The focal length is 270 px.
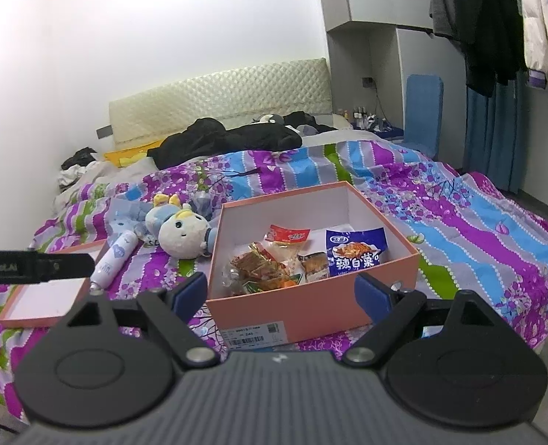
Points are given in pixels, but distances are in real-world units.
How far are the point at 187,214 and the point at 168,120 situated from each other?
1.641 metres

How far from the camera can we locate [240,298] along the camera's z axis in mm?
344

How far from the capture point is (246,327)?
36.8cm

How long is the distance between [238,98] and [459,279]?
1.980 m

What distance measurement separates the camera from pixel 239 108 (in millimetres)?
1990

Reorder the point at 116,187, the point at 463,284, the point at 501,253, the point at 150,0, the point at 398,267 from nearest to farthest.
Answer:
the point at 398,267 → the point at 463,284 → the point at 501,253 → the point at 116,187 → the point at 150,0

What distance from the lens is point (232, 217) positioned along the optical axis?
2.143 ft

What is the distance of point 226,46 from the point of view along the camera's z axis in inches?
71.81

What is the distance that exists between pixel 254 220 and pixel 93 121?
217.2cm

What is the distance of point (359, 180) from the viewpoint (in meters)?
0.889

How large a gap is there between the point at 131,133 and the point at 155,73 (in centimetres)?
53.1

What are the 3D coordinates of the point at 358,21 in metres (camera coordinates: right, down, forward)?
(0.560, -1.337, 1.396)

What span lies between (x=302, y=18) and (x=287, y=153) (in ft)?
5.454

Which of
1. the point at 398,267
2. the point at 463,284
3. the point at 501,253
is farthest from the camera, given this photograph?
the point at 501,253

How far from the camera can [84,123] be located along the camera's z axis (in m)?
1.898

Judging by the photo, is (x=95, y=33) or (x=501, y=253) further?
(x=95, y=33)

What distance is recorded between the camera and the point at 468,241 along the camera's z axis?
0.514m

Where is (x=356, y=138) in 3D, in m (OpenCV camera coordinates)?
(0.380, -0.387, 1.174)

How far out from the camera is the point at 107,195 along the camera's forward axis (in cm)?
97.3

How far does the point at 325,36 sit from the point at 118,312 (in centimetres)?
238.3

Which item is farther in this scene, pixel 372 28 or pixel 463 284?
pixel 372 28

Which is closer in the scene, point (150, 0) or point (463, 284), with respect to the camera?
point (463, 284)

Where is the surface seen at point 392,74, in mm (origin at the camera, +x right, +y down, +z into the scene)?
(900, -1127, 1723)
